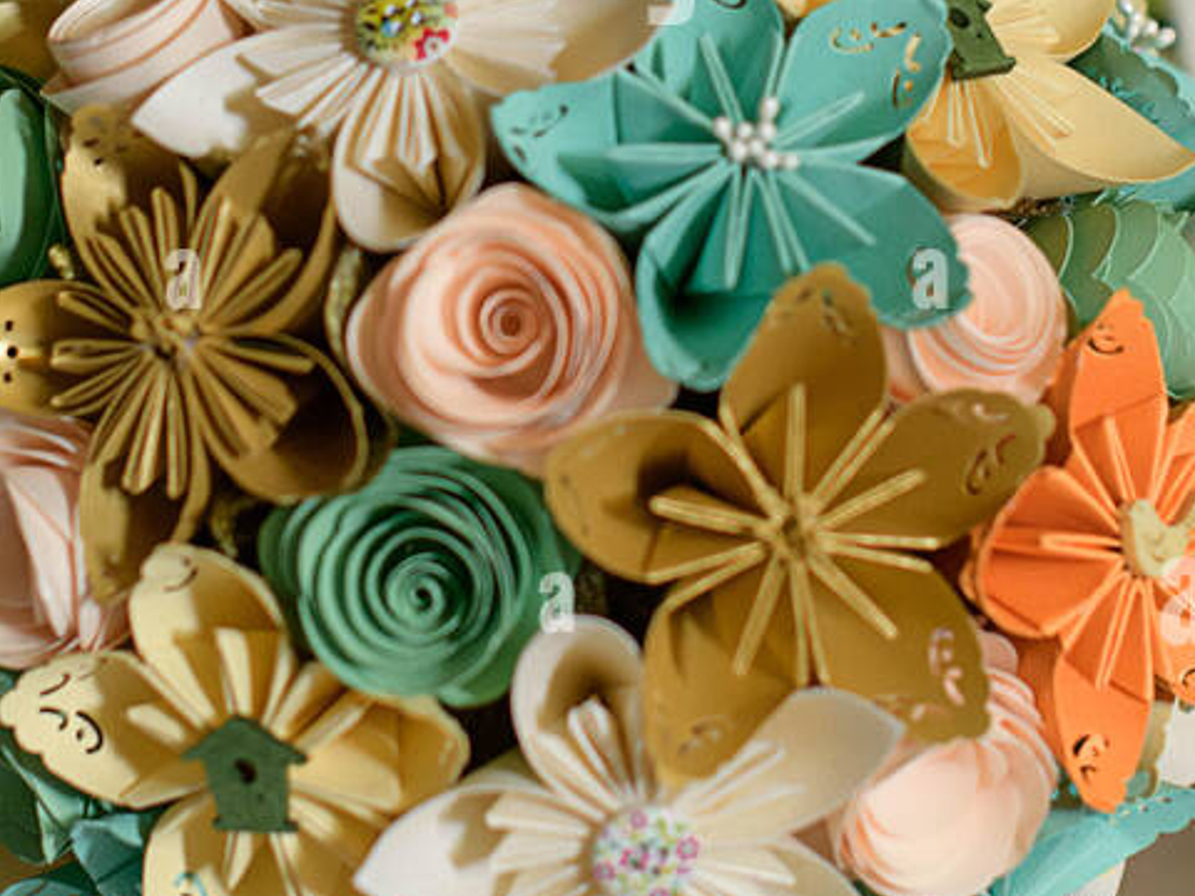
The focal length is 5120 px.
What depth does the camera see the origami flower at (636, 854) at?
33.9 inches.

Confirm or deny: the gold paper flower at (797, 528) is wider than 2 inches. True or false?
True.

